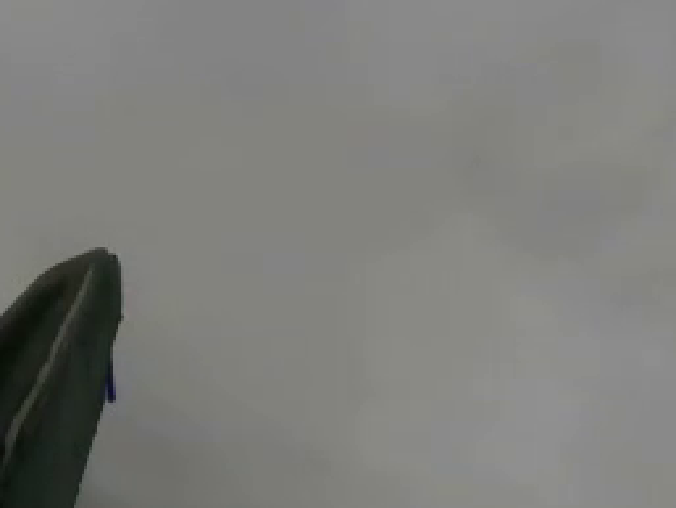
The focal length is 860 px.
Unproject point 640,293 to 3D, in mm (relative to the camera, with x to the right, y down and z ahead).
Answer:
(113, 15, 314)

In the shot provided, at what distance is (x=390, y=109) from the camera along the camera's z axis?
0.971ft

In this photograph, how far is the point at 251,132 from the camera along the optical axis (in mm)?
325

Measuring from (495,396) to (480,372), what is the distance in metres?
0.016

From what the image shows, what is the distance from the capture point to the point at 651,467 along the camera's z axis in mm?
381

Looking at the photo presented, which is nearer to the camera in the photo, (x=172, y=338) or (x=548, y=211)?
(x=548, y=211)

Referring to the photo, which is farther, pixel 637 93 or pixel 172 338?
pixel 172 338

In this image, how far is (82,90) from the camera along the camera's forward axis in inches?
13.22

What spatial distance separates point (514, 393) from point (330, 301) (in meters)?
0.092

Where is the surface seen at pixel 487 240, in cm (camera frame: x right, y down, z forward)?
(5.7, -0.5, 32.4)

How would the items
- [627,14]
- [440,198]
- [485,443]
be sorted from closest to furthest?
1. [627,14]
2. [440,198]
3. [485,443]

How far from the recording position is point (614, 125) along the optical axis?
27.1 cm

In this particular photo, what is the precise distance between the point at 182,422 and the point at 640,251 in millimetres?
304

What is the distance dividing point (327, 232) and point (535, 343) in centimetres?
9.8

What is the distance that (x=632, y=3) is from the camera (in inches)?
9.55

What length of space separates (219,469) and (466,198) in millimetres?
290

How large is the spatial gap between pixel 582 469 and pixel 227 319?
18.6 centimetres

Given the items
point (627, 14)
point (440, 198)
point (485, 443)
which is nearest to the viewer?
point (627, 14)

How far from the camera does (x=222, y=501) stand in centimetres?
55.8

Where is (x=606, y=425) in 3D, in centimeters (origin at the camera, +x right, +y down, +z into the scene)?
(12.0, 7.6, 37.2)

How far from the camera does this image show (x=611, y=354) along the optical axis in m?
0.341

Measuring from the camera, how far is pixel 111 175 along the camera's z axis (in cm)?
36.8

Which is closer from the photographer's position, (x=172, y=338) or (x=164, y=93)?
(x=164, y=93)
